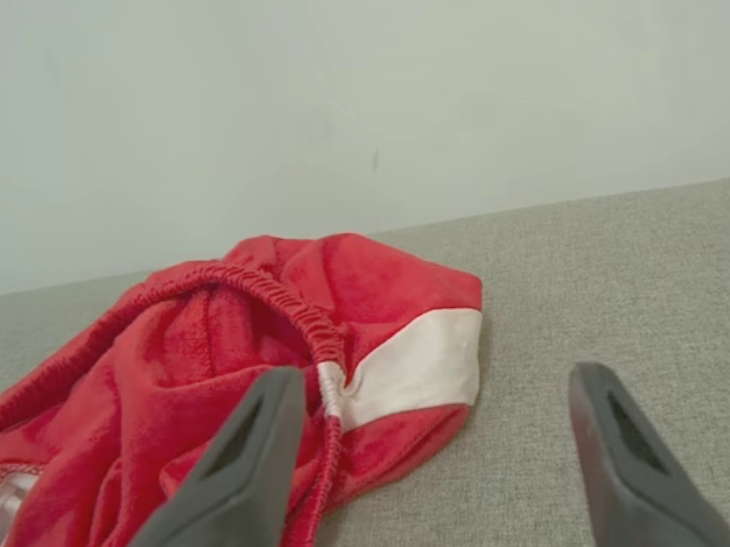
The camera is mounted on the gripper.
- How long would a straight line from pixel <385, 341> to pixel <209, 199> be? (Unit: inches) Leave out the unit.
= 19
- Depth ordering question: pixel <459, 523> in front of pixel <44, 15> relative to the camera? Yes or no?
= yes
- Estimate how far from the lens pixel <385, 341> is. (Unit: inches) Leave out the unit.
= 10
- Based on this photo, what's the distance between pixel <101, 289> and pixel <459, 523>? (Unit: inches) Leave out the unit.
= 15
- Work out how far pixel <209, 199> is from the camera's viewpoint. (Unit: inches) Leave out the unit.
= 27
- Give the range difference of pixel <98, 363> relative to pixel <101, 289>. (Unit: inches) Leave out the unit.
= -10
